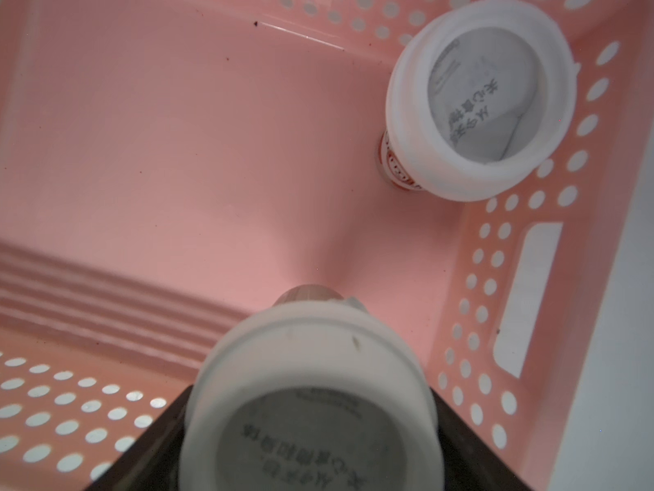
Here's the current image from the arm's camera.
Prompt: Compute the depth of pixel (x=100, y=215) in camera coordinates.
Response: Around 17.0 cm

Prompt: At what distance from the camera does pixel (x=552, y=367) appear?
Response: Around 12.5 cm

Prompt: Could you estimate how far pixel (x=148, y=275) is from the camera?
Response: Around 17.5 cm

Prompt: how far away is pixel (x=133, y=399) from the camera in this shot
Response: Around 15.2 cm

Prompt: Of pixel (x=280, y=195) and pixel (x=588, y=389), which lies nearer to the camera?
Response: Pixel (x=280, y=195)

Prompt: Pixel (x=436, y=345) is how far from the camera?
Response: Around 19.8 cm

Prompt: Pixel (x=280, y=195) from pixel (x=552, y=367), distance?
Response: Around 15.9 cm

